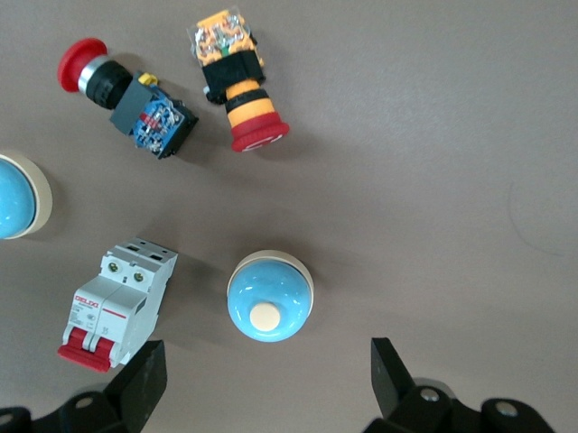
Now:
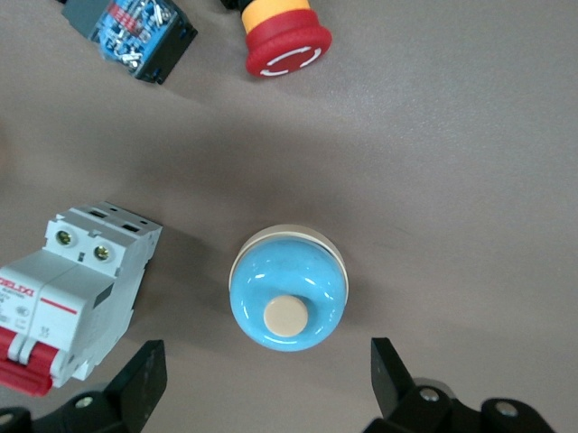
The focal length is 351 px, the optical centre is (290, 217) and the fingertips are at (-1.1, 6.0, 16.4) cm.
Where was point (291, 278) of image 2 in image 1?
[269, 290]
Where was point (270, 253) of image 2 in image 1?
[254, 273]
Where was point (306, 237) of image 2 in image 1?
[280, 260]
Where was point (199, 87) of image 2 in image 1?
[200, 156]
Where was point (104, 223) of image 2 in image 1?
[138, 255]
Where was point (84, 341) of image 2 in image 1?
[129, 337]
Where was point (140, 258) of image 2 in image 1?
[163, 278]
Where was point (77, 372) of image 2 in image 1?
[123, 358]
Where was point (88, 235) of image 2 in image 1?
[129, 265]
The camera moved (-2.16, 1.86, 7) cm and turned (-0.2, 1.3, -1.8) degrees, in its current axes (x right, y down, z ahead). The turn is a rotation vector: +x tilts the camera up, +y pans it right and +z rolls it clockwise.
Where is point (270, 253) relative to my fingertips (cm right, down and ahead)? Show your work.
Match in image 1: (254, 273)
Lens distortion: small
Without the rotation = (254, 273) rotated by (0.2, -1.3, 1.8) degrees = (244, 271)
Shift in x = 244 - 270 = -26 px
Pixels from centre = 244 - 290 = -46 px
Depth = (focal length * move right - pixels from centre * move ahead) / shift = (351 * (-2.16) - (-46) * 7) / (-26) = (-758.16 - (-322)) / (-26) = -436.16 / (-26) = 16.8 cm
Right of the camera = (x - centre x) * depth / focal length = (270 - 290) * 16.8 / 351 = -1.0 cm
Down from the camera = (y - centre y) * depth / focal length = (253 - 217) * 16.8 / 351 = 1.7 cm
Offset = (right, down, depth) - fingertips = (-1.0, 1.7, 16.8) - (-1.1, 6.0, 16.4) = (0.1, -4.3, 0.4) cm
Between the fingers? no
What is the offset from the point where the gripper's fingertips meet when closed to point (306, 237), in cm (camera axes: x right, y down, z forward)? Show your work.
Match in image 1: (280, 260)
Lens distortion: small
Without the rotation = (280, 260) rotated by (0.2, -1.3, 1.8) degrees = (271, 258)
Shift in x = 271 - 306 = -35 px
Pixels from centre = 271 - 290 = -19 px
Depth = (focal length * move right - pixels from centre * move ahead) / shift = (351 * (-2.16) - (-19) * 7) / (-35) = (-758.16 - (-133)) / (-35) = -625.16 / (-35) = 17.9 cm
Right of the camera = (x - centre x) * depth / focal length = (306 - 290) * 17.9 / 351 = 0.8 cm
Down from the camera = (y - centre y) * depth / focal length = (237 - 217) * 17.9 / 351 = 1.0 cm
Offset = (right, down, depth) - fingertips = (0.8, 1.0, 17.9) - (-1.1, 6.0, 16.4) = (1.9, -5.0, 1.5) cm
Between the fingers? no
